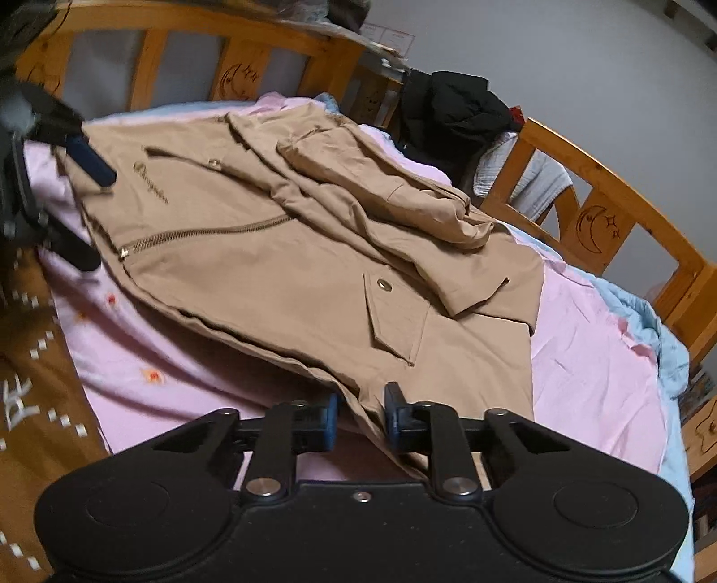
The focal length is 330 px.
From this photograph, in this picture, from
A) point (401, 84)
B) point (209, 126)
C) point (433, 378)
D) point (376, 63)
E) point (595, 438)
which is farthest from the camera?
point (401, 84)

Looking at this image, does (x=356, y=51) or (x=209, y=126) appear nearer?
(x=209, y=126)

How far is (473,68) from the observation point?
6.215 feet

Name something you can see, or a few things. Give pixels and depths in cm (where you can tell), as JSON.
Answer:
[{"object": "jacket", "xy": [278, 269], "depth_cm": 26.0}, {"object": "brown patterned cover", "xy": [32, 368]}, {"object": "light blue blanket", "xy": [663, 341]}]

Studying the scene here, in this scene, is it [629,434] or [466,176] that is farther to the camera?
[466,176]

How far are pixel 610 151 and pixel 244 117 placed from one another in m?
2.26

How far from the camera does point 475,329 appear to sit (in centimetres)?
28.8

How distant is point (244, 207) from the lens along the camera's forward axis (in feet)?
1.01

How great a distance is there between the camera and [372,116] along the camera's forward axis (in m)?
1.06

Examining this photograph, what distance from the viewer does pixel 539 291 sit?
1.267 feet

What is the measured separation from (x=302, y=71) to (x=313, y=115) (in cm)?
32.8

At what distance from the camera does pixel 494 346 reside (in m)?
0.28

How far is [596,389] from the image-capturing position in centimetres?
31.5

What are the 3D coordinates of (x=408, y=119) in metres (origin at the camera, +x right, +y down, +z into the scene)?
(0.152, -0.643, 1.002)

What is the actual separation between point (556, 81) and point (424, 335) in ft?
7.94

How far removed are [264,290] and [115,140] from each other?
0.29 metres

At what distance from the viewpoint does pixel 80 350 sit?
134 mm

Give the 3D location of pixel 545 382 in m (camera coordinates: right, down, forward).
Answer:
(0.182, 0.073, 0.293)
